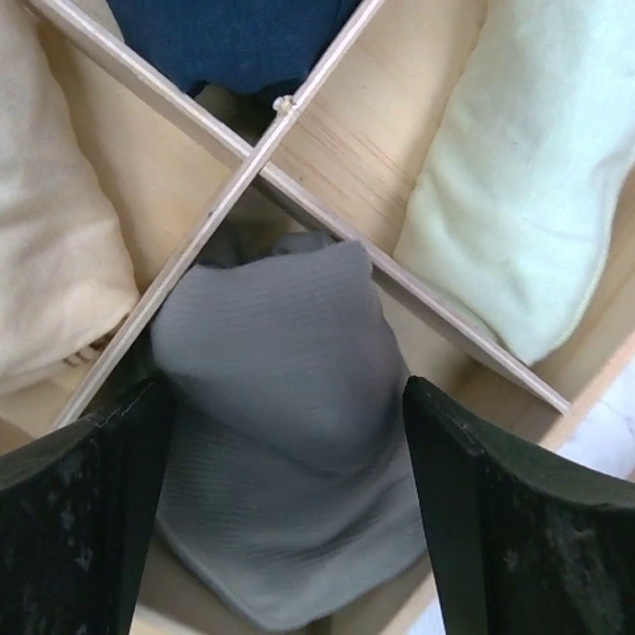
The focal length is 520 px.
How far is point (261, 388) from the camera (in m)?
0.117
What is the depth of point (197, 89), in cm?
10.8
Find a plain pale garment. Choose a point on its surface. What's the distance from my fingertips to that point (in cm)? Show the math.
Where the fingertips would meet: pixel (288, 389), depth ≈ 14.9 cm
Plain pale garment: pixel (564, 89), depth ≈ 12.5 cm
Ahead = object depth - fingertip depth = 12.5 - 14.9 = -2.4 cm
Right of the fingertips ≈ 6.8 cm
Down from the fingertips ≈ -7.6 cm
Straight-line distance = √(ahead² + right² + down²) = √((-2.4)² + 6.8² + (-7.6)²) = 10.5 cm
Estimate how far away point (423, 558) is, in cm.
15.3
